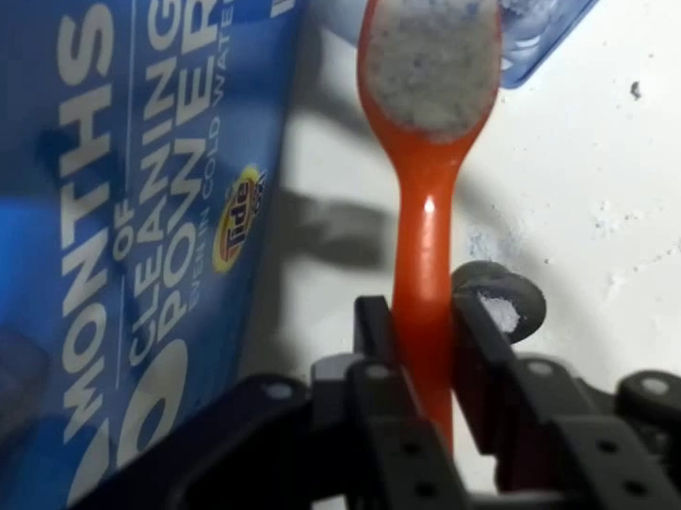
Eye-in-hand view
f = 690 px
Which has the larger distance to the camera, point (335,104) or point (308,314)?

Point (308,314)

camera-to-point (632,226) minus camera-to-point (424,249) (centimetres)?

12.4 centimeters

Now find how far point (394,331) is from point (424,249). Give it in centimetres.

2.6 centimeters

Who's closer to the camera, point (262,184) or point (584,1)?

Point (584,1)

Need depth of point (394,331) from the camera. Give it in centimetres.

14.8 centimeters

